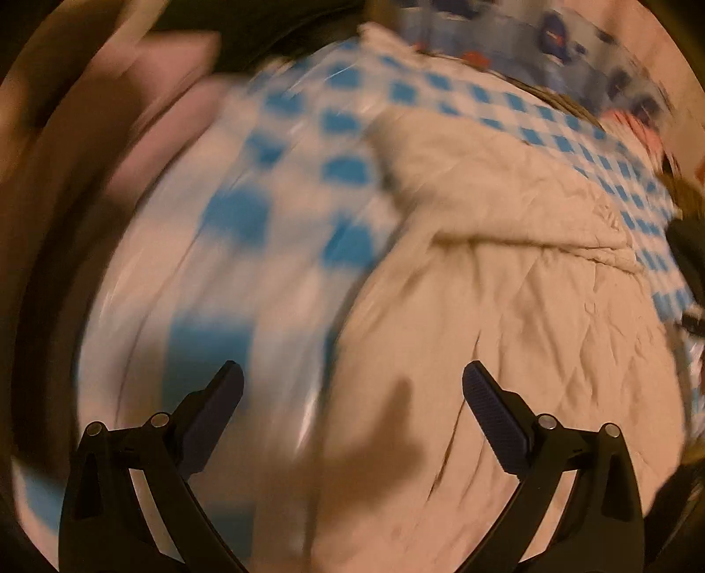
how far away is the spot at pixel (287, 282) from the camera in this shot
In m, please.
About 0.19 meters.

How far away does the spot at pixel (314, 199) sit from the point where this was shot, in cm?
About 25 centimeters from the camera.

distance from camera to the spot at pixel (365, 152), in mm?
Looks like 322 millimeters.

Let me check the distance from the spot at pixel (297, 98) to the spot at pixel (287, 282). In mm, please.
It's about 280 millimeters.

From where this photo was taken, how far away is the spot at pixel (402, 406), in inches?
I'd estimate 7 inches.

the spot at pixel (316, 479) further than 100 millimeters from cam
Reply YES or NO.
YES

